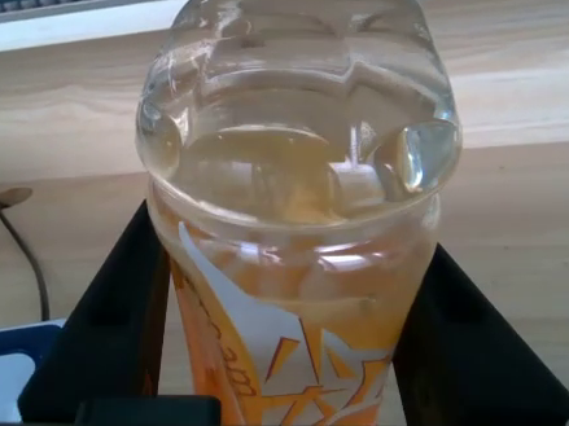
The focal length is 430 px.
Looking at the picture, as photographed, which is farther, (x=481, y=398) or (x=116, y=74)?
(x=116, y=74)

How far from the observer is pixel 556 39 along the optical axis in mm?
368

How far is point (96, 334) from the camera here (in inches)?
2.91

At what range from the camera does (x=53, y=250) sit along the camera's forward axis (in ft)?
1.157

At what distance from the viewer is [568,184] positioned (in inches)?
14.18

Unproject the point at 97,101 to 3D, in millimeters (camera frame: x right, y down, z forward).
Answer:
(-191, -114, 418)

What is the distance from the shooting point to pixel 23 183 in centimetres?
47.1

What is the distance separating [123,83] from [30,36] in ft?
0.375

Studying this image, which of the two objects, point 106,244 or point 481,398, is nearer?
point 481,398

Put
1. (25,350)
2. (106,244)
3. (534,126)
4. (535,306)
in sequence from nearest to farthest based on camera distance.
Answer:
(25,350)
(535,306)
(106,244)
(534,126)

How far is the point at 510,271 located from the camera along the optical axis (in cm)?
28.5

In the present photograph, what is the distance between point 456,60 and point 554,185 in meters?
0.128

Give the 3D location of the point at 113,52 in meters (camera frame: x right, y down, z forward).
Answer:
(-0.162, -0.152, 0.388)

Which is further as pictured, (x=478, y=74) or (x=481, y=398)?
(x=478, y=74)

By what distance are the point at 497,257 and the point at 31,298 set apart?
0.331 m

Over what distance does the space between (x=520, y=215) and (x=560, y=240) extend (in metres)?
0.033

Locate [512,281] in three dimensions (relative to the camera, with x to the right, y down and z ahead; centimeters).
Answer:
(13.9, 4.2, 27.8)

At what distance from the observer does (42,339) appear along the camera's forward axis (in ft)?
0.562

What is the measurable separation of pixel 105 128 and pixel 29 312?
0.715 feet

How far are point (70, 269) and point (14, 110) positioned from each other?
0.721 ft

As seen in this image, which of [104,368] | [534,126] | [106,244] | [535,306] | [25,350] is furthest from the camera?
[534,126]

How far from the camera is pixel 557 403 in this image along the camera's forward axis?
0.228 feet

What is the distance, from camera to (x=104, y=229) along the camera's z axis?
0.373 m
